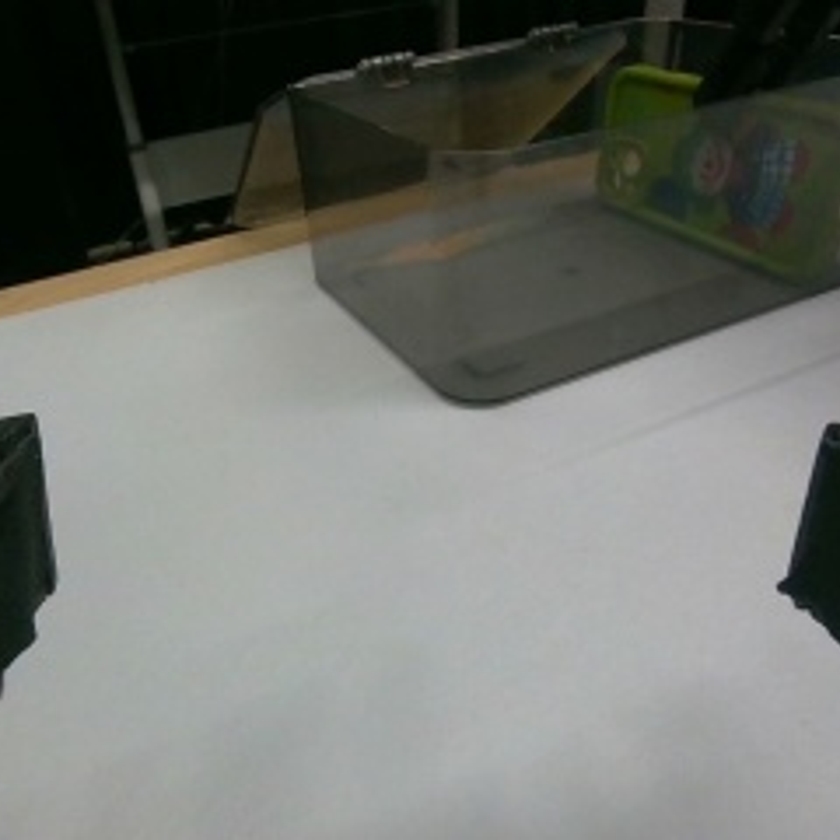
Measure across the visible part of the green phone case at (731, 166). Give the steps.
Actual size ≈ 5.6 cm
Opposite edges: (714, 248), (746, 98)
Size in pixels = √((746 - 714)² + (248 - 98)²) = 153 px
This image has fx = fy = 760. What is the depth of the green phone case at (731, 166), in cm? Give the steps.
Distance = focal length × actual size / size in pixels = 760 × 5.6 / 153 = 27.8 cm
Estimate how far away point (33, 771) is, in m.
0.187
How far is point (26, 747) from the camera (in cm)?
19.2
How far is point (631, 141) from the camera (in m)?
0.261
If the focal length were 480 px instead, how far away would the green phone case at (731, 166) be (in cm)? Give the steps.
Distance = focal length × actual size / size in pixels = 480 × 5.6 / 153 = 17.6 cm
